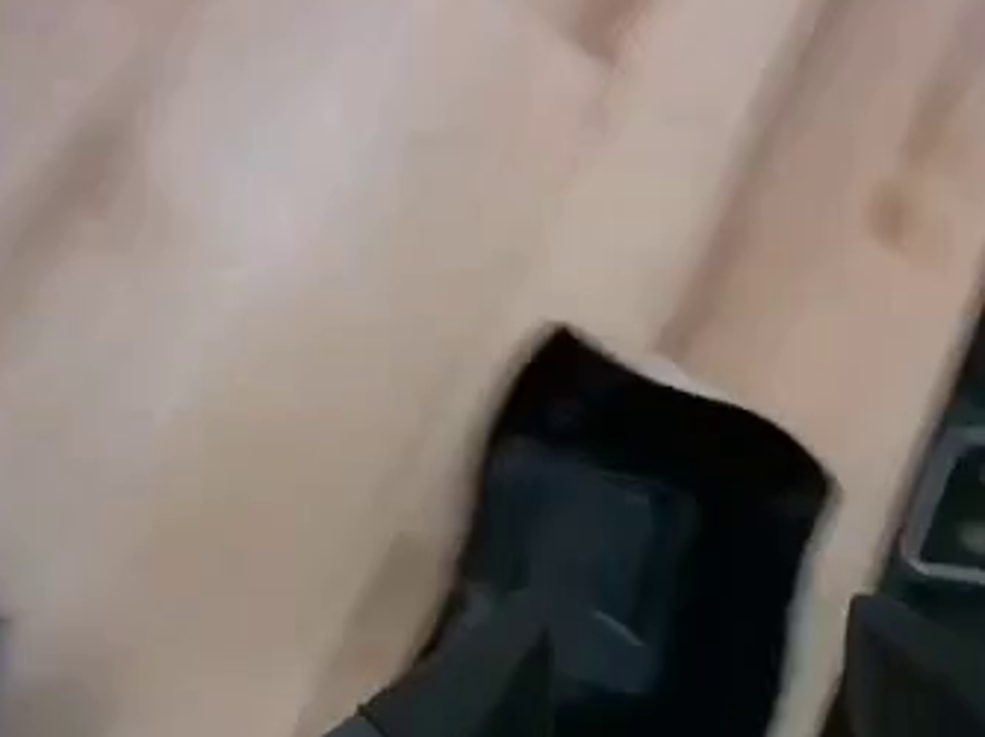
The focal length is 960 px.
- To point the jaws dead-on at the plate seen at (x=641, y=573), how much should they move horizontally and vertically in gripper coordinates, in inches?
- left 0.3 in and down 1.9 in
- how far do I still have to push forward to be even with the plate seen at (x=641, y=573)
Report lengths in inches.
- around 4.6 in
